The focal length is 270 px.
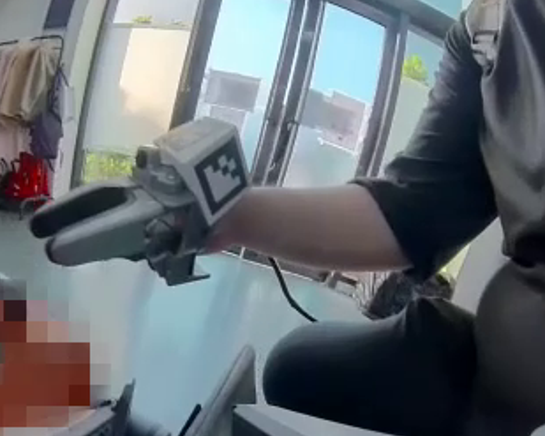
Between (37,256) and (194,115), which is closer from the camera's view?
(37,256)

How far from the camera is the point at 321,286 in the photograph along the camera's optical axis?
2.27 meters

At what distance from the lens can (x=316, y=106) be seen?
7.416ft

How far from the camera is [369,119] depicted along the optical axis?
2.31 metres

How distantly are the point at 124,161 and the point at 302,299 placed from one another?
1.91 meters

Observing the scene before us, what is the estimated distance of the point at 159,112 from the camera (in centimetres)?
216.1

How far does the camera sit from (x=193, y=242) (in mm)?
232

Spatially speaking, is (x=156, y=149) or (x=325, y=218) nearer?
(x=156, y=149)

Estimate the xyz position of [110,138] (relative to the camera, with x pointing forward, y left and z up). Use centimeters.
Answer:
(214.5, 140.4, 80.0)

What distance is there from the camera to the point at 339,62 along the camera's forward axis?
2251mm

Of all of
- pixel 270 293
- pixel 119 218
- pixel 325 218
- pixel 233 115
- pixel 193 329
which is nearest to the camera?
pixel 119 218

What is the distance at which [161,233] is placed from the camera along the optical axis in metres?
0.21

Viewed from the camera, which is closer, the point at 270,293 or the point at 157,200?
the point at 157,200

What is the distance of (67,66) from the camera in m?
1.70

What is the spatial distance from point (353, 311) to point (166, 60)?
253.2 centimetres

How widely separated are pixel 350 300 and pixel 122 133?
243.3 cm

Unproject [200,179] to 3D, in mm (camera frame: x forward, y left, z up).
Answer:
(212, 56, 32)

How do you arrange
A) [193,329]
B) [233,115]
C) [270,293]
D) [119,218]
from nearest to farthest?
[119,218] < [193,329] < [270,293] < [233,115]

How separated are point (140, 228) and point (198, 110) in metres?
2.24

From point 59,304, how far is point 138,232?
0.94 metres

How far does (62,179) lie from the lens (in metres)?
1.92

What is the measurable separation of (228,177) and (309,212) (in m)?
0.11

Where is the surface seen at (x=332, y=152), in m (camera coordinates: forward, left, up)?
(2.302, -0.491, 0.527)
